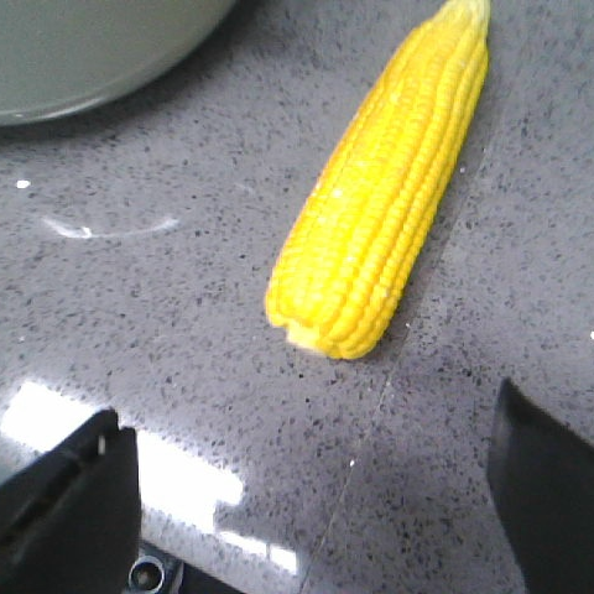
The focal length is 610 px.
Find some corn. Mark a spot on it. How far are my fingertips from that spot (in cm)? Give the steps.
Where the fingertips would meet: pixel (314, 450), depth ≈ 11.7 cm
Corn: pixel (357, 238), depth ≈ 22.8 cm
Forward = object depth − fingertip depth = 22.8 − 11.7 = 11.1 cm
Right of the fingertips ≈ 1.9 cm
Down from the fingertips ≈ -4.9 cm
Straight-line distance = √(forward² + right² + down²) = √(11.1² + 1.9² + (-4.9)²) = 12.3 cm
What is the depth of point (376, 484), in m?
0.247
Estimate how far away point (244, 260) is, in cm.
27.5
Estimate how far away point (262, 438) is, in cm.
25.3
